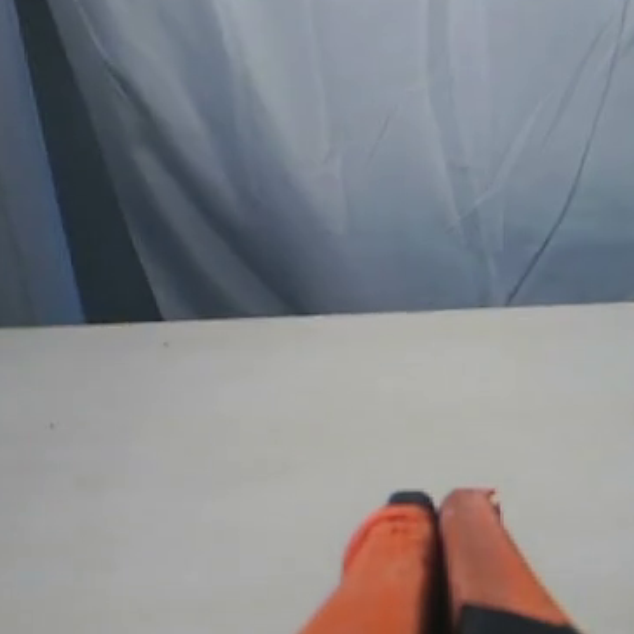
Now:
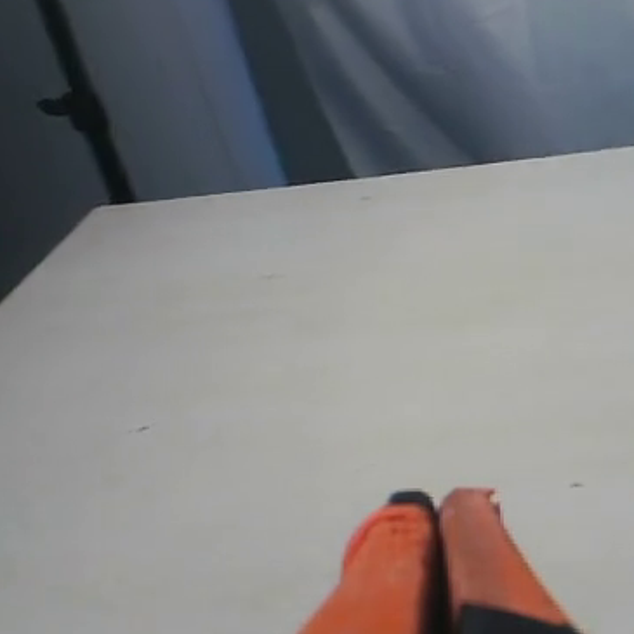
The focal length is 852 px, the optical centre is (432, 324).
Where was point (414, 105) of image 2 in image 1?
[230, 251]
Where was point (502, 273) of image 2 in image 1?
[309, 435]
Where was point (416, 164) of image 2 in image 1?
[229, 310]
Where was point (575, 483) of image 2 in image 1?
out of view
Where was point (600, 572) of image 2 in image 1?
out of view
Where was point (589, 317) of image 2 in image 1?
[388, 483]
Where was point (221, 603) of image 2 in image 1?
out of view
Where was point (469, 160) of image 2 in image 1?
[283, 311]
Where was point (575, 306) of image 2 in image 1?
[376, 472]
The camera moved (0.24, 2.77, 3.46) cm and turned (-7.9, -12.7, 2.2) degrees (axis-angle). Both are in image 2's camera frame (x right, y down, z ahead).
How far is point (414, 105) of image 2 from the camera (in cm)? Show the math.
In image 1: (230, 251)
Lens distortion: small
Without the rotation = (230, 251) rotated by (7.9, 12.7, -2.2) degrees = (416, 138)
Parallax in y = 138 - 105 = 33 px
Pixels from centre = 138 - 324 = -186 px
Depth = (focal length × move down - pixels from centre × move ahead) / parallax = (852 × 2.77 - (-186) × 3.46) / 33 = (2360.04 - (-643.56)) / 33 = 3003.6 / 33 = 91.0 cm
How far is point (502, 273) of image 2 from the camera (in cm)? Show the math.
In image 1: (309, 435)
Lens distortion: small
Without the rotation = (309, 435) rotated by (7.9, 12.7, -2.2) degrees = (501, 317)
Parallax in y = 317 - 273 = 44 px
Pixels from centre = 317 - 324 = -7 px
Depth = (focal length × move down - pixels from centre × move ahead) / parallax = (852 × 2.77 - (-7) × 3.46) / 44 = (2360.04 - (-24.22)) / 44 = 2384.26 / 44 = 54.2 cm
